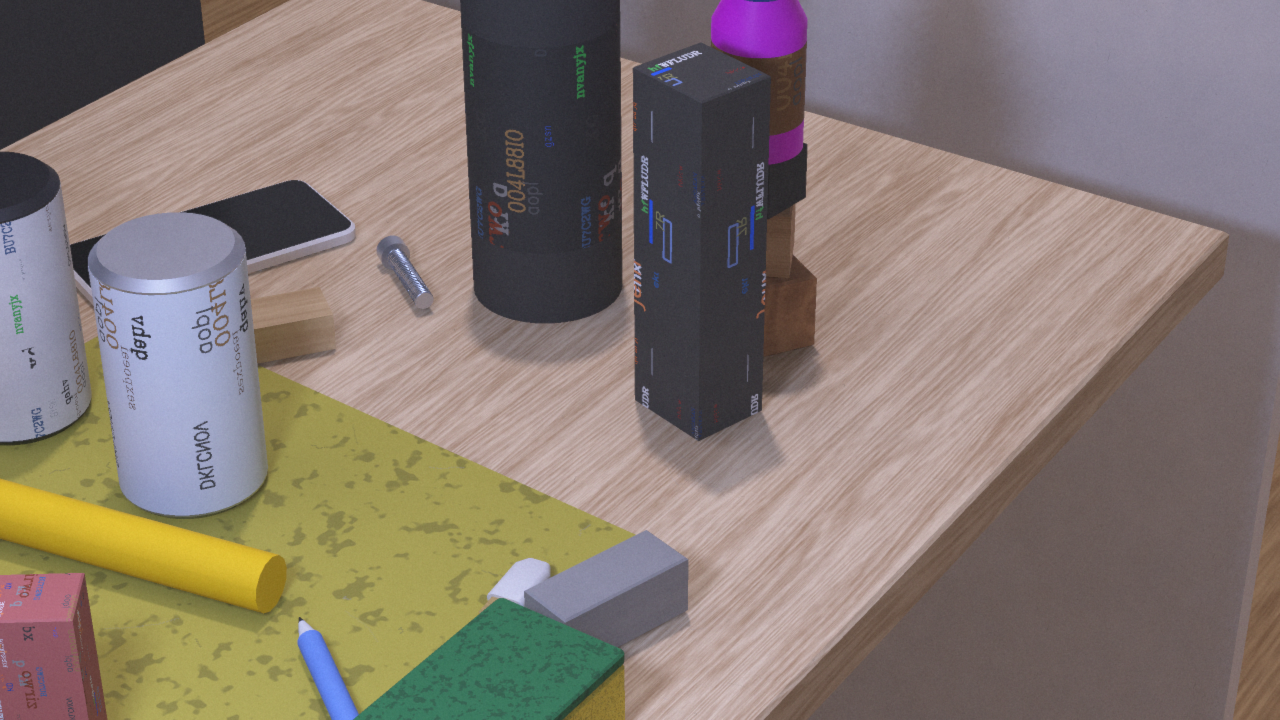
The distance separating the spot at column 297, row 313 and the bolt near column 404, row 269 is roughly 7.4 cm.
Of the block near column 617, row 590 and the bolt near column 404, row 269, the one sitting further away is the bolt.
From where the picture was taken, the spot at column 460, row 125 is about 140.4 cm away.
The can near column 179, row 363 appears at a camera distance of 103.2 cm.
